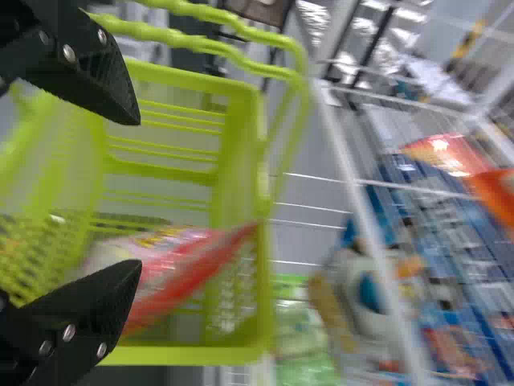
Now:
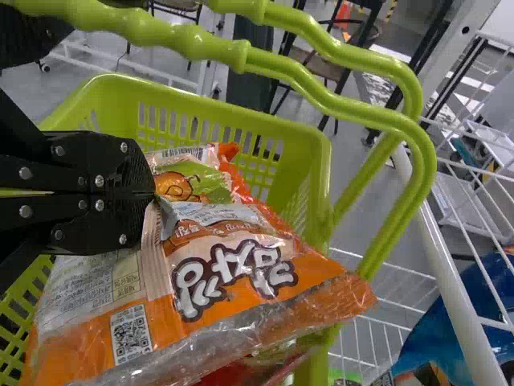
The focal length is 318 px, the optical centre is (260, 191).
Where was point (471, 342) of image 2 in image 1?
[354, 192]
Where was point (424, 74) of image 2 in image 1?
[330, 28]
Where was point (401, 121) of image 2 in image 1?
[298, 69]
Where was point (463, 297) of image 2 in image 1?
[352, 170]
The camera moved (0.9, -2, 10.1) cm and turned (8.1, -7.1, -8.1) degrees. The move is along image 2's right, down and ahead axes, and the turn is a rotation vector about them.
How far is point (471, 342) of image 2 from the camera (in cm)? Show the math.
Same point in image 1: (354, 192)
Lens distortion: small
Corrected for the turn = (354, 192) rotated by (-8.1, 7.1, 8.1) degrees = (396, 255)
Disparity in y = 255 − 342 = -87 px
Pixels from centre = 255 − 191 = 64 px
Depth = (focal length × move down − pixels from centre × move ahead) / disparity = (318 × (-2) − 64 × 10.1) / (-87) = (-636 − 646.4) / (-87) = -1282.4 / (-87) = 14.7 cm
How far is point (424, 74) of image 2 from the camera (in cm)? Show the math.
Same point in image 1: (330, 28)
Lens distortion: small
Corrected for the turn = (330, 28) rotated by (-8.1, 7.1, 8.1) degrees = (386, 90)
Disparity in x = 386 − 424 = -38 px
Pixels from centre = 386 − 260 = 126 px
Depth = (focal length × move right − pixels from centre × move ahead) / disparity = (318 × 0.9 − 126 × 10.1) / (-38) = (286.2 − 1272.6) / (-38) = -986.4 / (-38) = 26.0 cm
